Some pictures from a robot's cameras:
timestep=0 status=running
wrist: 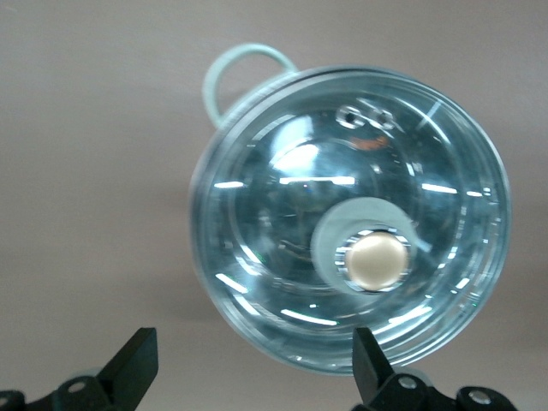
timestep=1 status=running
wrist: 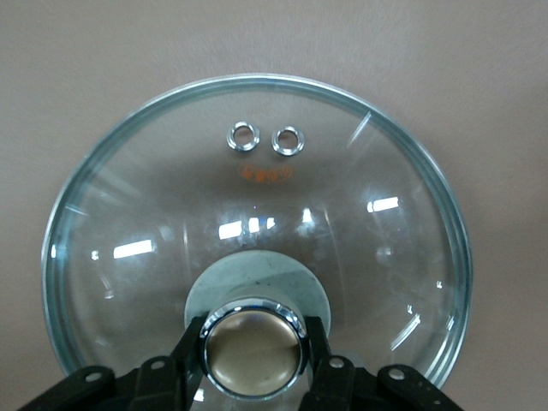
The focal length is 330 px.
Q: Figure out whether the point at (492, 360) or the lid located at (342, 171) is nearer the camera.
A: The lid located at (342, 171), by the look of it.
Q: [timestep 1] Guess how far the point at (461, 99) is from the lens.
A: Approximately 178 mm.
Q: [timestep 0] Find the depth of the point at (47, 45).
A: It's about 331 mm away.
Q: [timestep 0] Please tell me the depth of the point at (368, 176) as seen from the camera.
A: Its depth is about 324 mm.
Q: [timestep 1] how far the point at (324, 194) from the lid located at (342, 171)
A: 16 mm or so.
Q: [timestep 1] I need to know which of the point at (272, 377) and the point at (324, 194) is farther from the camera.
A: The point at (324, 194), it's more distant.
